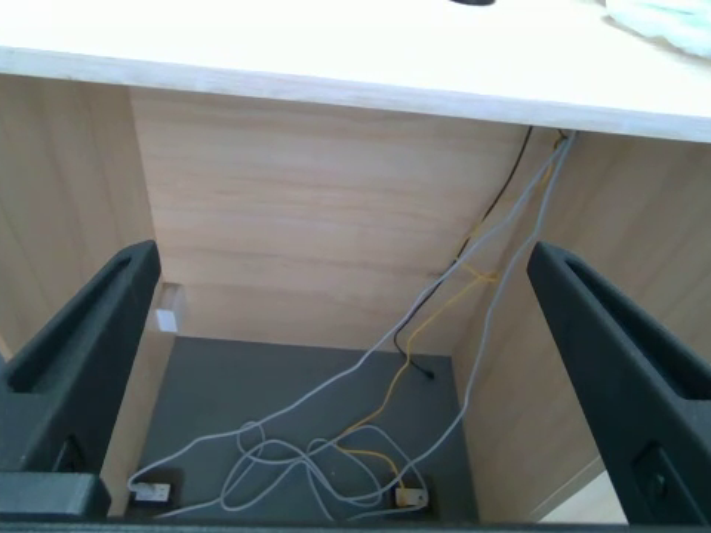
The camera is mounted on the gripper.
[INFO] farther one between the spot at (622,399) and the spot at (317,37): the spot at (317,37)
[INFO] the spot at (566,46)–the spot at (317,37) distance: 17.8 cm
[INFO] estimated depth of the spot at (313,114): 79.9 cm
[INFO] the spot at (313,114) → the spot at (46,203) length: 43.1 cm
